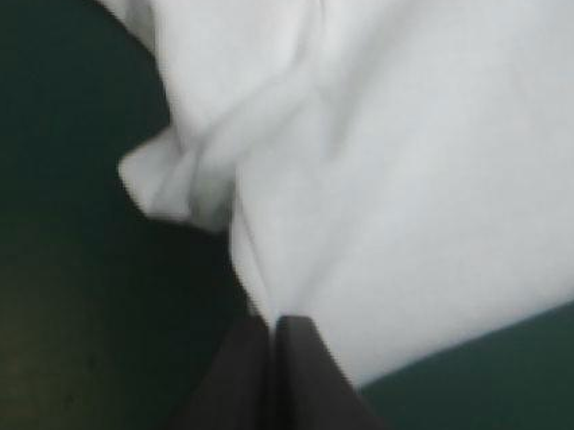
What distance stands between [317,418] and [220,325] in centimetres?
12.7

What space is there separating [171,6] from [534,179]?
0.118 metres

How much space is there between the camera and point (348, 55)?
7.75 inches

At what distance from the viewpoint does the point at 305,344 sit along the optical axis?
104mm

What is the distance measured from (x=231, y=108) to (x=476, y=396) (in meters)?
0.114

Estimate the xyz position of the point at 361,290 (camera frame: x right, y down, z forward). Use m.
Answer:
(0.021, 0.021, 0.191)

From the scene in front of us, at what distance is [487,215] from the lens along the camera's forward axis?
7.83 inches

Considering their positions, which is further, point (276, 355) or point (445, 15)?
point (445, 15)

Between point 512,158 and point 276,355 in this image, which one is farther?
point 512,158

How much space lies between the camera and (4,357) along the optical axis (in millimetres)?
206

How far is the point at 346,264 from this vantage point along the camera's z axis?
0.190 m

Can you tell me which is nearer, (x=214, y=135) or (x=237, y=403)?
(x=237, y=403)

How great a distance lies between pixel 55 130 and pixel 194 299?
68 millimetres

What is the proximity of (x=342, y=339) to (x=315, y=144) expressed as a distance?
0.056m

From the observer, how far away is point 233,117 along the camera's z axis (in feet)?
0.617

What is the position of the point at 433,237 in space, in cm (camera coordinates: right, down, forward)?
(4.3, 0.7, 19.6)

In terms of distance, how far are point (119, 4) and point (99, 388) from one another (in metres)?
0.118

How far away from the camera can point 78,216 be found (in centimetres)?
20.4

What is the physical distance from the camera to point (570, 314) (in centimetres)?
20.7

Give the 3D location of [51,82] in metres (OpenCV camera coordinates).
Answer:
(-0.072, -0.040, 0.202)

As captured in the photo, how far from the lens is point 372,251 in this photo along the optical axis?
19.2 cm
